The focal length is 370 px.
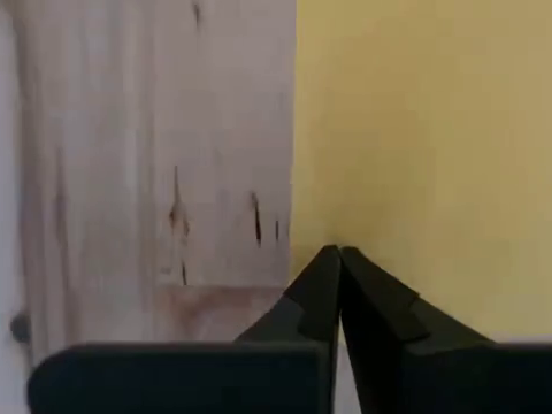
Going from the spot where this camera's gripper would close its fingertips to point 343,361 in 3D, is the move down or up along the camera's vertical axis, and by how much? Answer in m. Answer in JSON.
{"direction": "down", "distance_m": 0.024}

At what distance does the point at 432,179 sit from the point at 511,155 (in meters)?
0.023

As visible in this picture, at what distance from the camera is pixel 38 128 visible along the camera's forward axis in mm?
93

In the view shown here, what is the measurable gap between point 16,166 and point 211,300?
57mm

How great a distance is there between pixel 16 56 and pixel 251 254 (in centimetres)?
7.3

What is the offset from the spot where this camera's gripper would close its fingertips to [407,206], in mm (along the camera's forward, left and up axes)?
(-5, -17, 19)

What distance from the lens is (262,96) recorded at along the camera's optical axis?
0.303 feet

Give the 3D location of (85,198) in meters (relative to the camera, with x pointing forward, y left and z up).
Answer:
(0.096, 0.047, 0.002)

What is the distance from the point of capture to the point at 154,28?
0.301 ft

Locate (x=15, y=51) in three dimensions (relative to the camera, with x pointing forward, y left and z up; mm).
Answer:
(93, 61, 37)

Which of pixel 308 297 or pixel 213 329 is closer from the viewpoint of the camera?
pixel 308 297

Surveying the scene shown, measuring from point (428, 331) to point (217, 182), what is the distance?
0.197 ft

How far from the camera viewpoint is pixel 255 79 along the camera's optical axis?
9.2 cm

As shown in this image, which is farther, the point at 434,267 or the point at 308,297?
the point at 434,267

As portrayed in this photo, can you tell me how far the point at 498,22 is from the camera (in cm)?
9.4

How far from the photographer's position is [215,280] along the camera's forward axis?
0.100 m

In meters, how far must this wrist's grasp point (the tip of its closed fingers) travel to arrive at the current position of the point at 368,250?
0.010

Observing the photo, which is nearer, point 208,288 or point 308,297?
point 308,297

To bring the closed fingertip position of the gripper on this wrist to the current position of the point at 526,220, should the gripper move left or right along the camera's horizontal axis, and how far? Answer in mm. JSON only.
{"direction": "right", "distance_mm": 53}

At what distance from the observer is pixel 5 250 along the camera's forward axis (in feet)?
0.322

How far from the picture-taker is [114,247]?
98 millimetres

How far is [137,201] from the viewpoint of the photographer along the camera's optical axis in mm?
96

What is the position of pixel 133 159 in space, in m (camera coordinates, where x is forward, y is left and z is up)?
(0.094, 0.034, 0.012)

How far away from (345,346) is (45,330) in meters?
0.079

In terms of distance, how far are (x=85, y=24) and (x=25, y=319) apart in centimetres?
7.6
